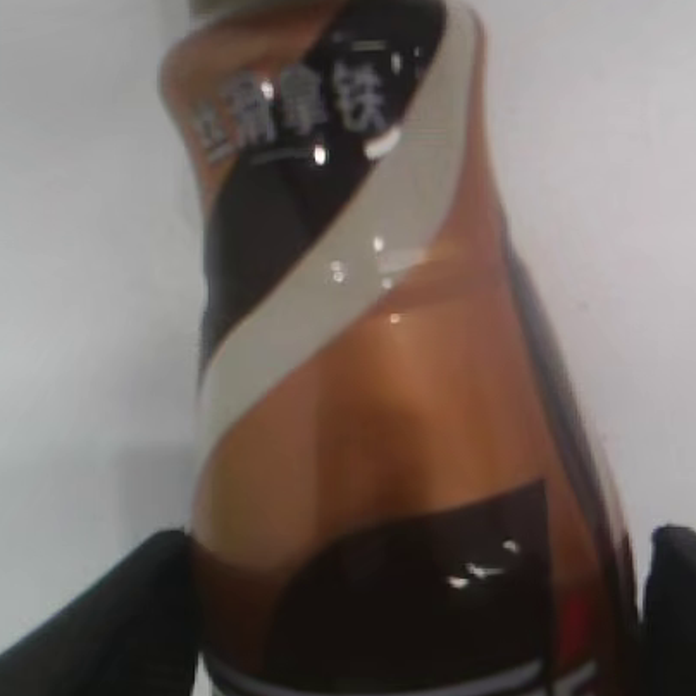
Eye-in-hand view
Under 2 inches from my fingertips to the bottle near <414, 574>? Return JSON.
Answer: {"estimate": true}
